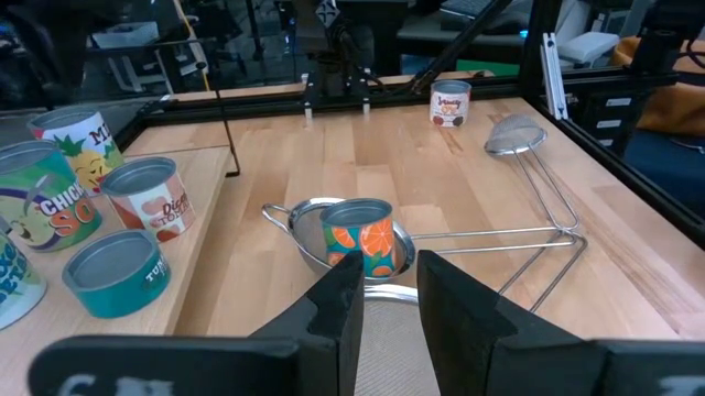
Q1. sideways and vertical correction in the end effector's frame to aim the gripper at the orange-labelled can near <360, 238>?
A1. left: 0.7cm, down: 7.3cm

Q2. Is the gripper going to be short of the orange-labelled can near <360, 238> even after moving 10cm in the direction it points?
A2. yep

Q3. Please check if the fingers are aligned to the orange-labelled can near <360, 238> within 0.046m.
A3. nope

